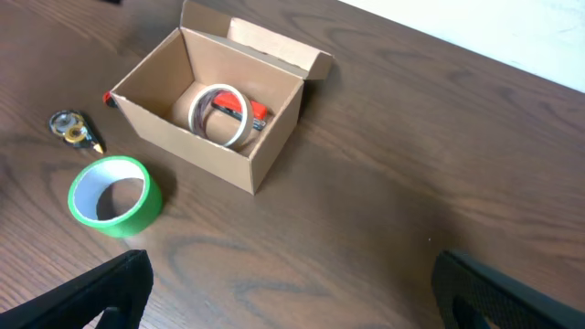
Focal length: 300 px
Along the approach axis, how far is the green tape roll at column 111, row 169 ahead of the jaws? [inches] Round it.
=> 10 inches
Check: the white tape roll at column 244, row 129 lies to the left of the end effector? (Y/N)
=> Y
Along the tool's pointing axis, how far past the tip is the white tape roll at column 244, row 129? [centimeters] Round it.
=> 30 centimeters
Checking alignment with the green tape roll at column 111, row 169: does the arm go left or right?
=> left
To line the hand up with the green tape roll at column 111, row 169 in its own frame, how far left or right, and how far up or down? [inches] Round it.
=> left by 9 inches; down by 4 inches
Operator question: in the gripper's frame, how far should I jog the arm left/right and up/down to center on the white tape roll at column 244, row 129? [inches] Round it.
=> left by 2 inches; down by 2 inches
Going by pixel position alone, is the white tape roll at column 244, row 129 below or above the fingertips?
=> above
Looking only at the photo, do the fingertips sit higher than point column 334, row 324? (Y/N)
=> Y
